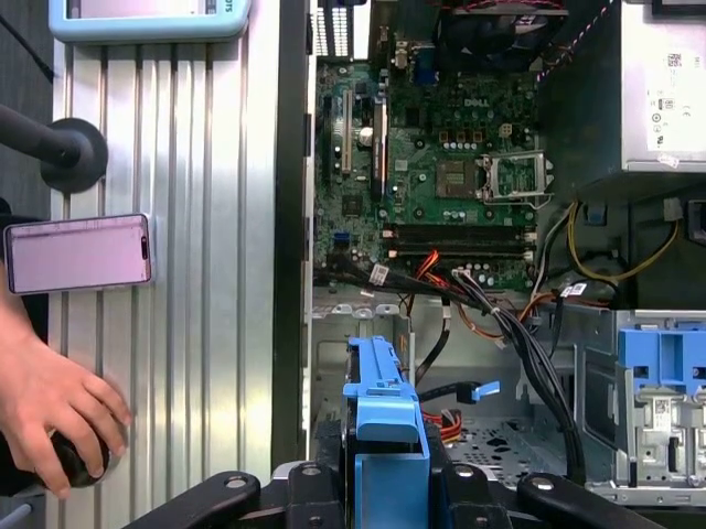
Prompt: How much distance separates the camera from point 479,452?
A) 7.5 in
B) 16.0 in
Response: B

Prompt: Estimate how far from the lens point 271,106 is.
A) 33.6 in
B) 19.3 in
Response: B

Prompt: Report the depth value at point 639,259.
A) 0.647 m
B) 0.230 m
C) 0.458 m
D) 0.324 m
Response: C

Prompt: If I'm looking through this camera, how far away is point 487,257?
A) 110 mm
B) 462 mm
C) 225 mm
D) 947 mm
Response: B

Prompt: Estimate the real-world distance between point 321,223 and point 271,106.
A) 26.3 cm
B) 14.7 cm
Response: B

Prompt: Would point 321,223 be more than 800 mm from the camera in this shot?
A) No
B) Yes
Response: A

